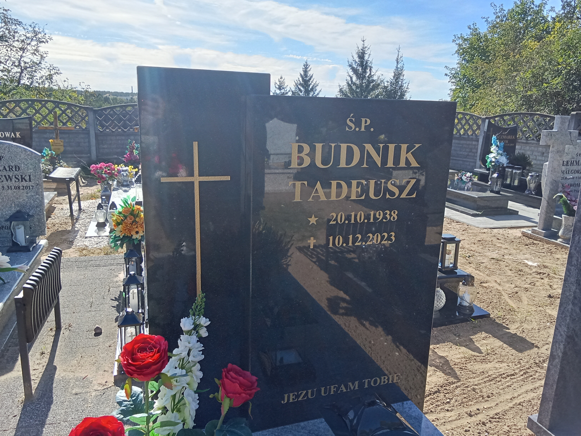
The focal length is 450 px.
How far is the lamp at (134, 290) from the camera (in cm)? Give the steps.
Edges: (133, 271), (135, 313)
Physical size ≈ 24.1 cm
Size in the image = √((135 − 133)² + (313 − 271)²) = 42 px
Distance from the camera = focal length × physical size ÷ size in the image = 450 × 24.1 ÷ 42 = 258.2 cm
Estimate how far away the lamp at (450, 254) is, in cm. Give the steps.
Edges: (450, 234), (446, 270)
Physical size ≈ 22.5 cm
Size in the image = √((450 − 446)² + (270 − 234)²) = 36 px
Distance from the camera = focal length × physical size ÷ size in the image = 450 × 22.5 ÷ 36 = 281.2 cm
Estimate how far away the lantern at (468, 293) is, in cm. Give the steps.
Edges: (468, 273), (466, 317)
Physical size ≈ 27.6 cm
Size in the image = √((468 − 466)² + (317 − 273)²) = 44 px
Distance from the camera = focal length × physical size ÷ size in the image = 450 × 27.6 ÷ 44 = 282.3 cm
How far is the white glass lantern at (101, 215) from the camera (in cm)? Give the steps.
Edges: (100, 203), (100, 227)
Physical size ≈ 24.7 cm
Size in the image = 227 − 203 = 24 px
Distance from the camera = focal length × physical size ÷ size in the image = 450 × 24.7 ÷ 24 = 463.1 cm
